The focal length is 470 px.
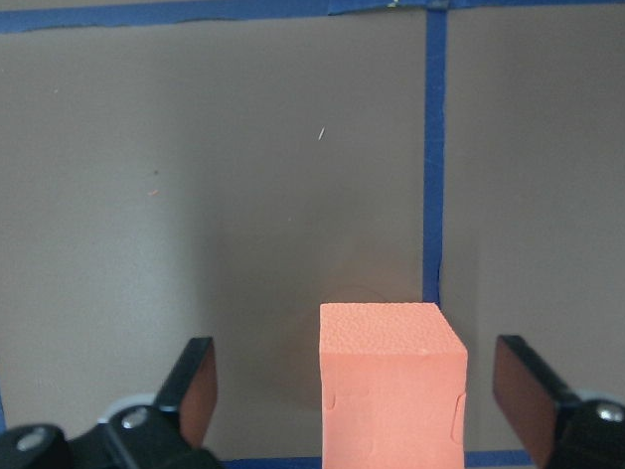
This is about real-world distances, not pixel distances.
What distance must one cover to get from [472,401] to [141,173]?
0.213 m

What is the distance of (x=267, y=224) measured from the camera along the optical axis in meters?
0.238

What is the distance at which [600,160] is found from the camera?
227mm

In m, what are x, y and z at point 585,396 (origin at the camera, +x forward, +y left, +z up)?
(0.249, -0.148, -0.088)

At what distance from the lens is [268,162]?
23.2 cm

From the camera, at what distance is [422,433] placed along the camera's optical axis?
0.190 m

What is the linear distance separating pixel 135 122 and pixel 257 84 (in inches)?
2.50

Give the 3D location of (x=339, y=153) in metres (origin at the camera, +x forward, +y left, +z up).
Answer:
(0.231, -0.013, 0.040)

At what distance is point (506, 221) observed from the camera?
0.234m

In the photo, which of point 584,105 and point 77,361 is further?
point 77,361

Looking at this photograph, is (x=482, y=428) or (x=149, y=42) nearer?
(x=149, y=42)

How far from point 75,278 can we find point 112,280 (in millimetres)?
20

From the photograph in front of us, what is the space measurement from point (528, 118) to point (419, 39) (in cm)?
6.5

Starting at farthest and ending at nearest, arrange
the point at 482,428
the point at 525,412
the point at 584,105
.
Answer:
the point at 482,428, the point at 584,105, the point at 525,412

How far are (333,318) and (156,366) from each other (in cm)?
10.4

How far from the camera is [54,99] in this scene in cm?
23.0

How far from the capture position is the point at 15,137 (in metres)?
0.234

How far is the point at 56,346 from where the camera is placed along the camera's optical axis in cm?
25.4

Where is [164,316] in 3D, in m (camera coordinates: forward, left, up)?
(0.249, 0.079, -0.044)

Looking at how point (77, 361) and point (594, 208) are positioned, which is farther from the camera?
point (77, 361)

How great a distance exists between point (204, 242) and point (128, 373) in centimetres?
8.6

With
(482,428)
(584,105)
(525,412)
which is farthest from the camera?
(482,428)

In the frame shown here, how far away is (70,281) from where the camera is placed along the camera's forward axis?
0.247 meters
